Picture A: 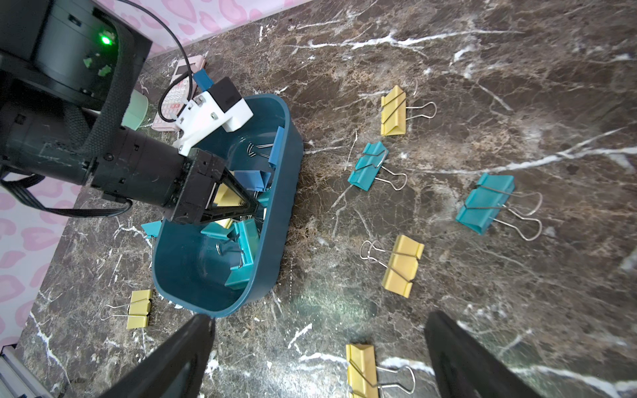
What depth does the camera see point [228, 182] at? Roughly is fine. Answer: 25 centimetres
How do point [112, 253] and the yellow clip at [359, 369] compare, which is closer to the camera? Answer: the yellow clip at [359, 369]
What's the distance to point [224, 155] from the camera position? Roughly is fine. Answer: 36 centimetres
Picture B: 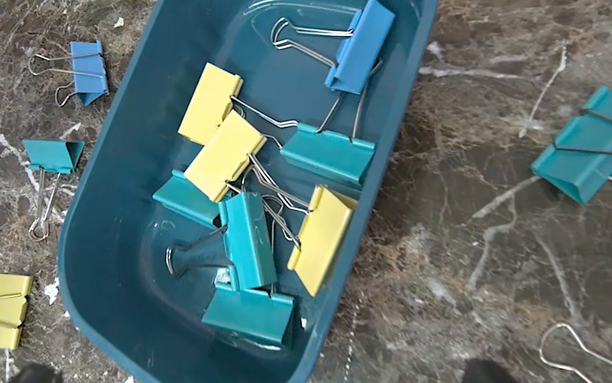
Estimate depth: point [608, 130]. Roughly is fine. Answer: 22 centimetres
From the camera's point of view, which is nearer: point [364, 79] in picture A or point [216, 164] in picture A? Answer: point [216, 164] in picture A
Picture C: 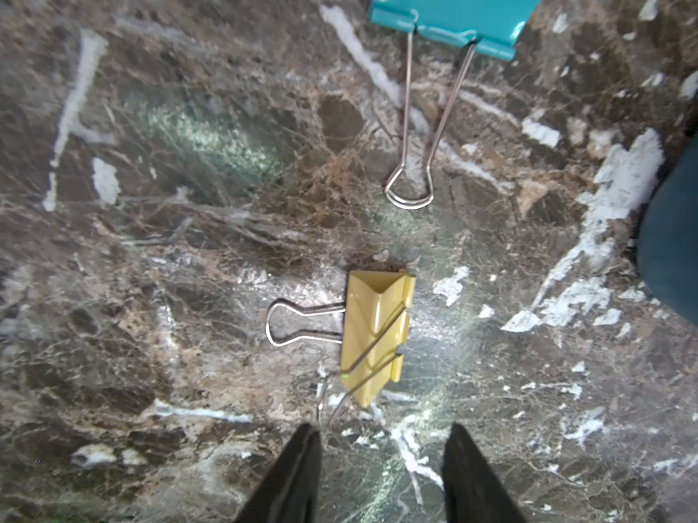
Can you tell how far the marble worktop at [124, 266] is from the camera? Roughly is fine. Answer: 13 centimetres
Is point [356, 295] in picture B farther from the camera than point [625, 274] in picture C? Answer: yes
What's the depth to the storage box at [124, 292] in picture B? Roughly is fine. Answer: 26 centimetres
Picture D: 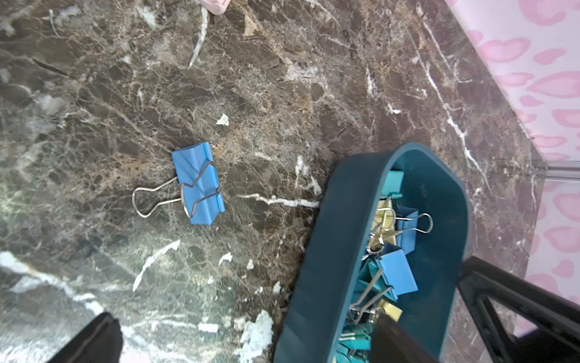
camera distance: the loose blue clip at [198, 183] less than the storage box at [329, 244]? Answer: yes
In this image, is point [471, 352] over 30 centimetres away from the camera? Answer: yes
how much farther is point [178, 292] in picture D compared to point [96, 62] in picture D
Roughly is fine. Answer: 5 centimetres
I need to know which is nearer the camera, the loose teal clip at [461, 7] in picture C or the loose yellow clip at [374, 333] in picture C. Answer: the loose teal clip
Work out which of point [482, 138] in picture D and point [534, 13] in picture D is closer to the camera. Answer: point [534, 13] in picture D
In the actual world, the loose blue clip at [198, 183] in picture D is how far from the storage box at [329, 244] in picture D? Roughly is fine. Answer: 12 centimetres
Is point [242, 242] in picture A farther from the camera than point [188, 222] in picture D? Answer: yes
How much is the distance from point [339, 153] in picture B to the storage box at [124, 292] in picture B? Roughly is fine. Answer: 16 centimetres
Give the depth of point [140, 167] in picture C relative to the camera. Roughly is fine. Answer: 12 centimetres
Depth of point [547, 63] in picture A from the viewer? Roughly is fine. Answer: 22 centimetres
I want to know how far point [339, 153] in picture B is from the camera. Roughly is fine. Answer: 25 centimetres
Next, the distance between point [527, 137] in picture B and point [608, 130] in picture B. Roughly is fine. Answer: 3 centimetres
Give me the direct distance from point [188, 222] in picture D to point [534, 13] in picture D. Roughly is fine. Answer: 50 centimetres
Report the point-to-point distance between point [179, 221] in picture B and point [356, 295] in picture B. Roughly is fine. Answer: 13 centimetres
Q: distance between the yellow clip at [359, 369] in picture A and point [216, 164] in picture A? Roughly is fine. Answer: 22 centimetres
